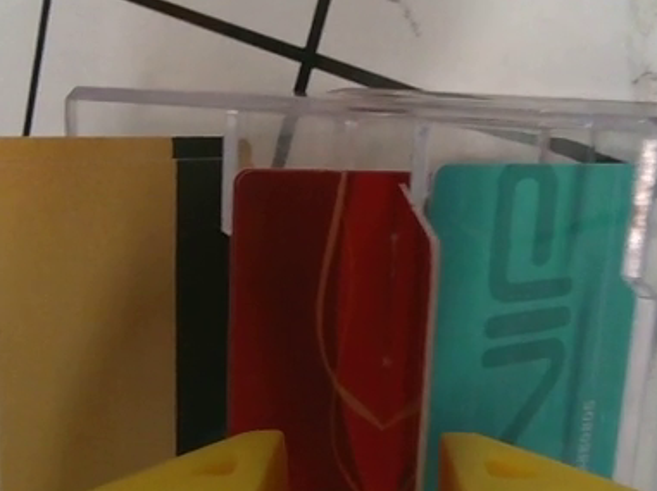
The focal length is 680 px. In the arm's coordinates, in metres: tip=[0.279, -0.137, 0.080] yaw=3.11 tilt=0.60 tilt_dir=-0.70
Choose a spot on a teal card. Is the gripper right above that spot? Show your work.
Teal card: pixel (533, 305)
Where the gripper would land: (427, 407)
Offset right in the picture ≈ 0.014 m
Offset up in the picture ≈ 0.017 m
Picture right, in the arm's axes = (cos(yaw), sin(yaw)) = (cos(3.11), sin(3.11)) = (-1.000, 0.032)
Picture up, in the arm's axes = (-sin(yaw), cos(yaw)) = (-0.032, -1.000)
Move = offset right · picture right + offset up · picture up = 0.014 · (-1.000, 0.032) + 0.017 · (-0.032, -1.000) = (-0.015, -0.017) m
New position = tip + move = (0.279, -0.137) + (-0.015, -0.017) = (0.264, -0.154) m
Distance to move = √((-0.015)² + (-0.017)²) = 0.023 m
Lined up (within 0.02 m)? 0.023 ≥ 0.02, so no
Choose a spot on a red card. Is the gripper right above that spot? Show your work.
Red card: pixel (333, 254)
Where the gripper would land: (427, 407)
Offset right in the picture ≈ -0.016 m
Offset up in the picture ≈ 0.026 m
Picture right, in the arm's axes = (cos(yaw), sin(yaw)) = (cos(3.11), sin(3.11)) = (-1.000, 0.032)
Picture up, in the arm's axes = (-sin(yaw), cos(yaw)) = (-0.032, -1.000)
Move = offset right · picture right + offset up · picture up = -0.016 · (-1.000, 0.032) + 0.026 · (-0.032, -1.000) = (0.015, -0.027) m
New position = tip + move = (0.279, -0.137) + (0.015, -0.027) = (0.294, -0.164) m
Distance to move = √(0.015² + (-0.027)²) = 0.031 m
Lined up (within 0.02 m)? 0.031 ≥ 0.02, so no
